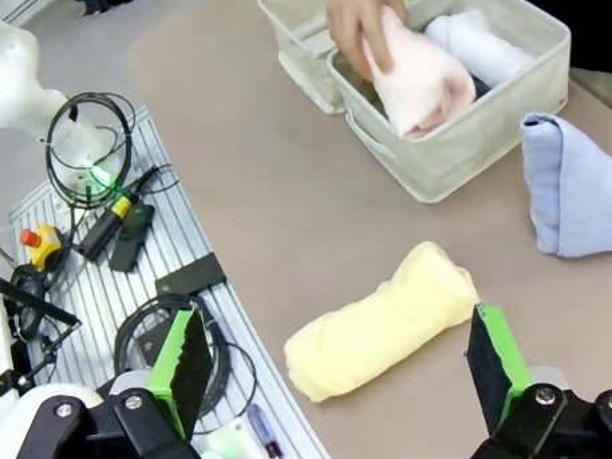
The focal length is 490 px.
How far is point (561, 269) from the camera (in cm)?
55.2
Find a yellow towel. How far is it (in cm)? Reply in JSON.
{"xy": [340, 351], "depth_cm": 49.8}
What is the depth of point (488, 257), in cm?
58.7
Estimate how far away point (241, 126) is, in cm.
81.9
